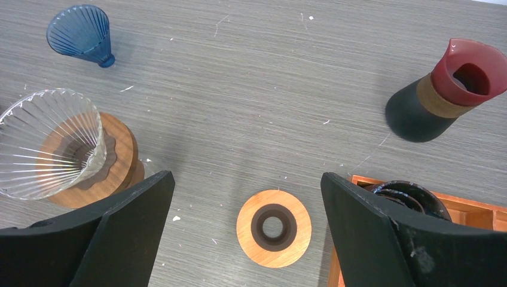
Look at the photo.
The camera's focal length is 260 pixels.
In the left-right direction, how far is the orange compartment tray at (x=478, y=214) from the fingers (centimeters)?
30.0 to the right
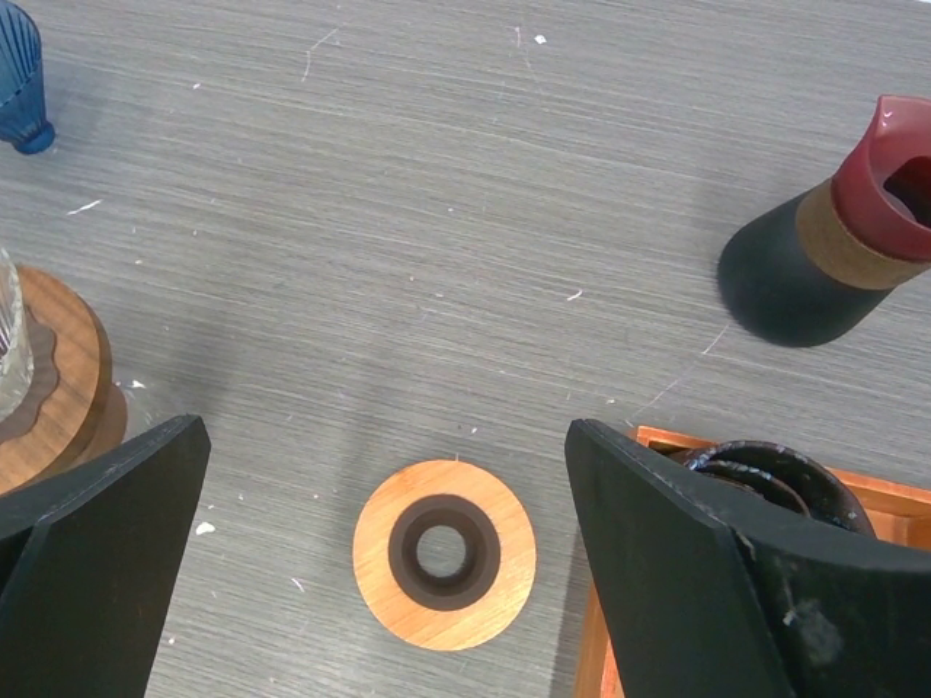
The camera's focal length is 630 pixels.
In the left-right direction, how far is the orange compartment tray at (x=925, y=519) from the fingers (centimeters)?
29.6 to the right
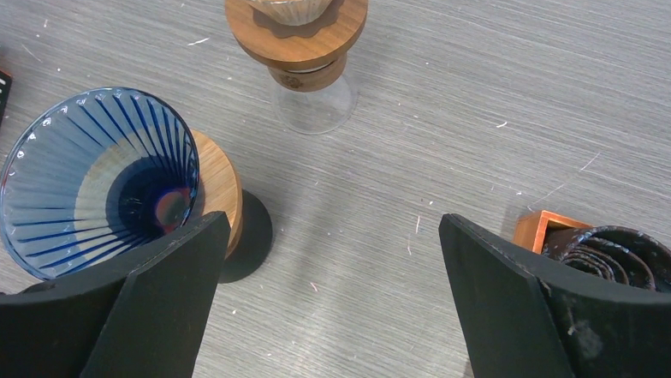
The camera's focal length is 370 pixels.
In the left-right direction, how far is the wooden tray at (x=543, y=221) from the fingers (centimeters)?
17.3 to the right
